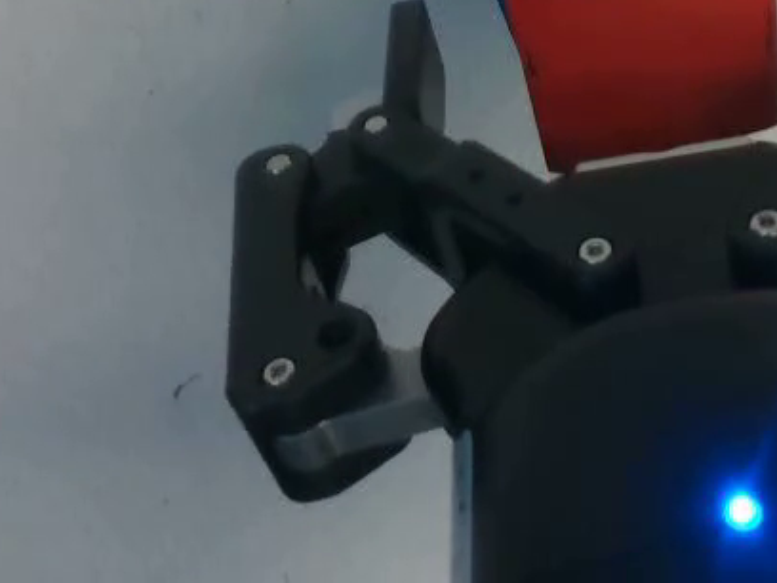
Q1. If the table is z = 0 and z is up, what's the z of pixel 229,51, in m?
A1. 0.000 m.

